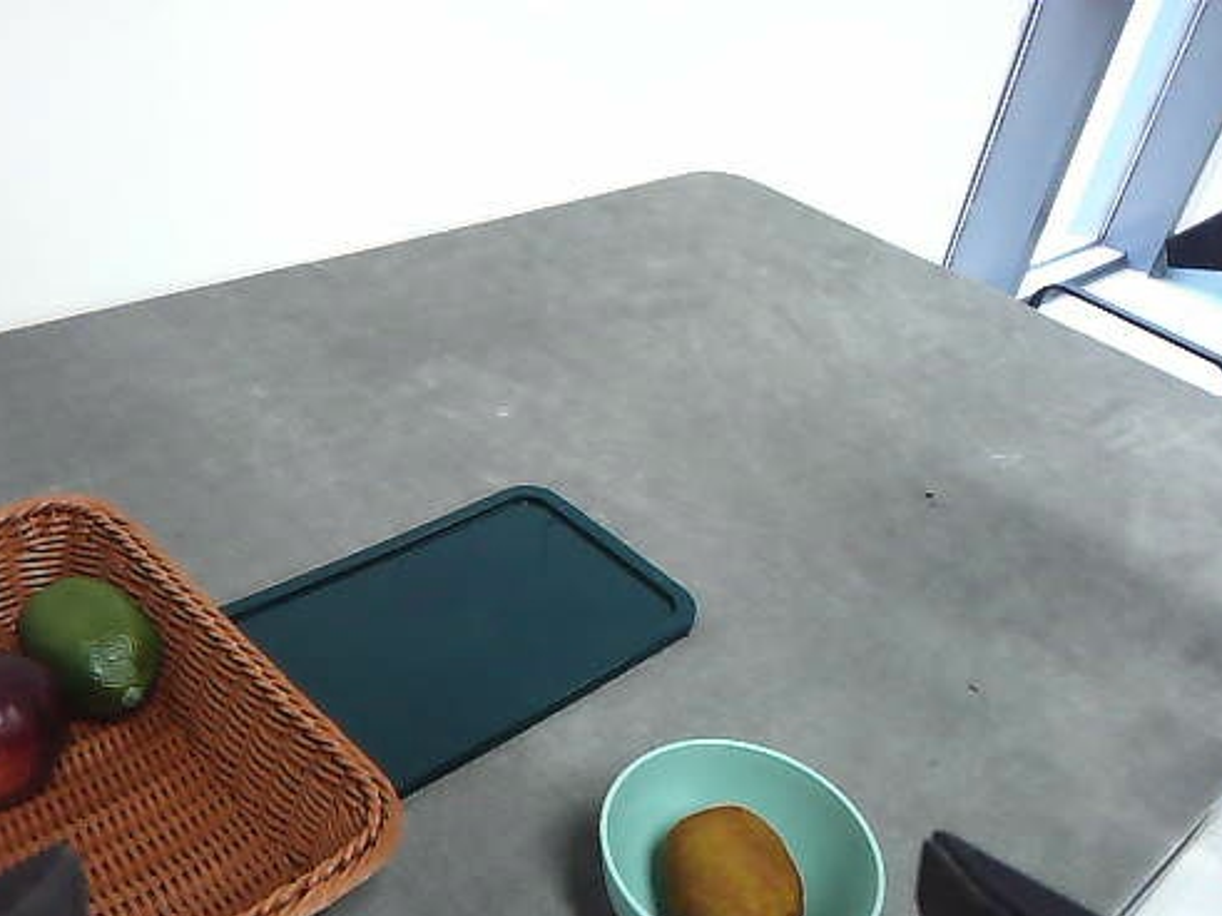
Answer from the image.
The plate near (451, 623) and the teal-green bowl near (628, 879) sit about 19.7 centimetres from each other.
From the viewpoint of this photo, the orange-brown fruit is 47.7 centimetres away.
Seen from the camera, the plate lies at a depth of 64.4 centimetres.
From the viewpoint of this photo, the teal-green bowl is 50.7 centimetres away.
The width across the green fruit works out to 5.0 centimetres.
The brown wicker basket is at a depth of 51.5 centimetres.
